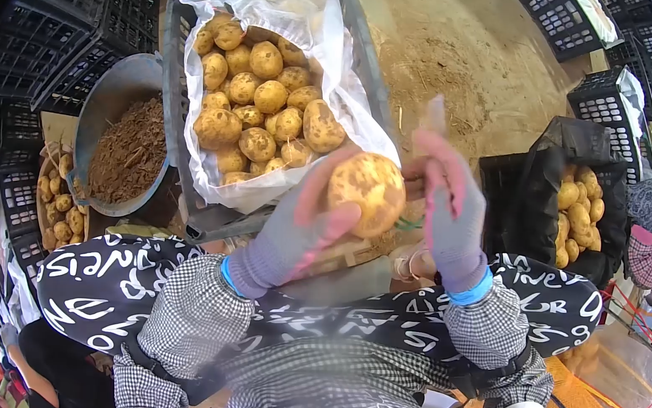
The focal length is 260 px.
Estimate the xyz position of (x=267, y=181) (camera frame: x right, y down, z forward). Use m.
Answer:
(-0.080, -0.031, 0.350)

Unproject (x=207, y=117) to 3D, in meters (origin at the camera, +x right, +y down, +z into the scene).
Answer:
(-0.202, -0.149, 0.391)

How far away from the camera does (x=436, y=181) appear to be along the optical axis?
0.23 m

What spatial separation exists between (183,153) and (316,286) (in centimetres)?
33.7

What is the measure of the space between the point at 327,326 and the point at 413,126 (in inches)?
20.71

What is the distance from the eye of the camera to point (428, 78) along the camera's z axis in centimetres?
62.8

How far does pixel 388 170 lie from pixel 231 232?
0.25 m

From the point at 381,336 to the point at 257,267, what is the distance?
219mm

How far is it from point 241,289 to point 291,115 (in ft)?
1.03

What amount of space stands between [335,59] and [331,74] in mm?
32

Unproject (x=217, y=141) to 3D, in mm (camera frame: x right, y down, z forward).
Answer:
(-193, -113, 423)

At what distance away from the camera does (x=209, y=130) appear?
1.313ft

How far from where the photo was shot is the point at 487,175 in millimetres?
650

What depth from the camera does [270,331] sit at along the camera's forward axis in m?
0.32

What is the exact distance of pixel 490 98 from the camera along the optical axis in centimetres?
63.8

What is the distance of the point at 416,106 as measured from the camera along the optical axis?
2.068 ft

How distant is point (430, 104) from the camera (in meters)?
0.63

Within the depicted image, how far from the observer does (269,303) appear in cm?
37.2
